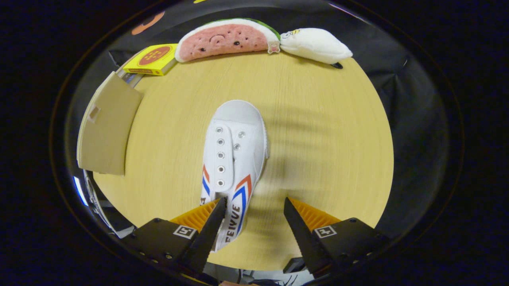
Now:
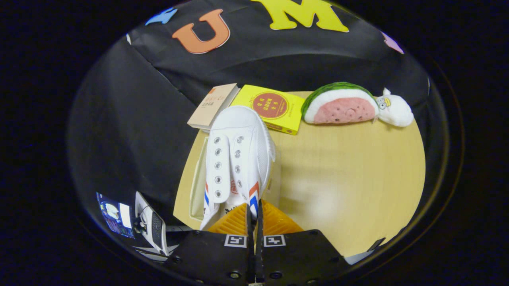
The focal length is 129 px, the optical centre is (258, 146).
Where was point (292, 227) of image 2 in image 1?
on the gripper
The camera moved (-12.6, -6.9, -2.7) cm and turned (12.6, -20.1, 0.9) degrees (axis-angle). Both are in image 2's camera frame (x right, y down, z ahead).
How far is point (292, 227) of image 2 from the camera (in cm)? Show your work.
In image 1: it moves with the camera, so can't triangulate
Depth by eye: about 7.8 cm
